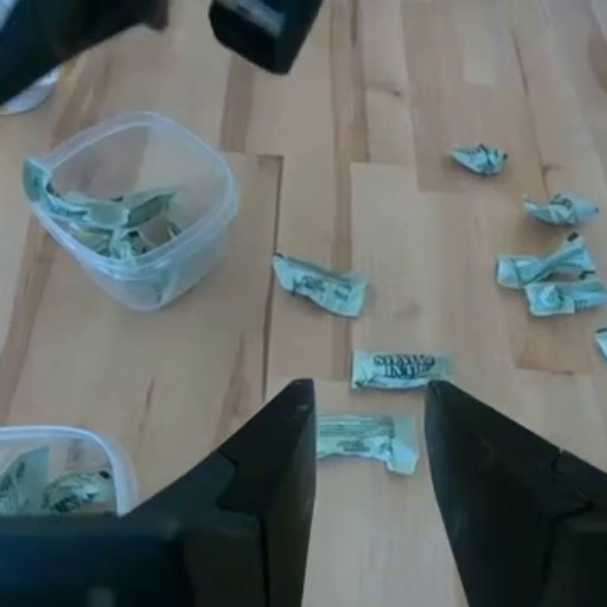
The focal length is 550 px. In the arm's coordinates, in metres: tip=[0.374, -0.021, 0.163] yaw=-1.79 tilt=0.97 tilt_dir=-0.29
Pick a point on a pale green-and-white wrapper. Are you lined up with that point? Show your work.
Pale green-and-white wrapper: at (336, 289)
Where the gripper would land if it went straight down: (309, 559)
Offset right in the picture ≈ 0.011 m
Offset up in the picture ≈ 0.131 m
Picture right, in the arm's axes = (cos(yaw), sin(yaw)) = (cos(-1.79), sin(-1.79)) = (-0.217, -0.976)
Picture up, in the arm's axes = (-sin(yaw), cos(yaw)) = (0.976, -0.217)
Move = offset right × picture right + offset up × picture up = 0.011 × (-0.217, -0.976) + 0.131 × (0.976, -0.217) = (0.125, -0.039) m
Target = tip + move = (0.374, -0.021) + (0.125, -0.039) = (0.499, -0.060) m
Length of the move = √(0.125² + (-0.039)²) = 0.131 m
Lined up (within 0.02 m)? 0.131 ≥ 0.02, so no
